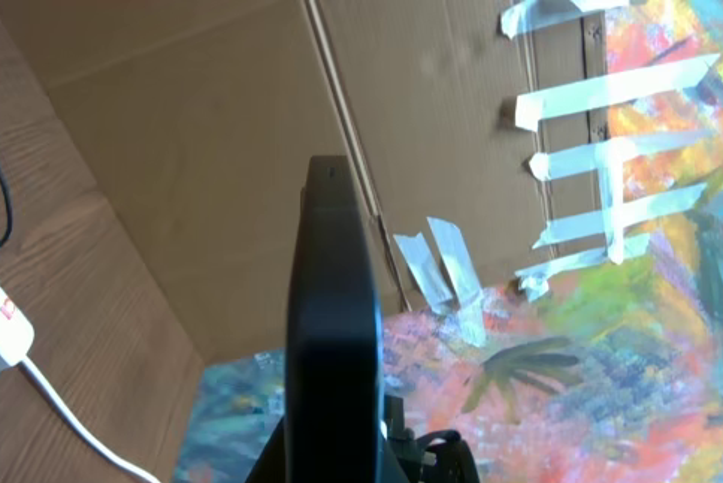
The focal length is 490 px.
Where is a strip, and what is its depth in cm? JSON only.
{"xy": [607, 90], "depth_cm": 82.0}
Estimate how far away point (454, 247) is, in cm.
94.8
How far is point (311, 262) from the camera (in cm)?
6.7
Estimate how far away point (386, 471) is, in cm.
7.0
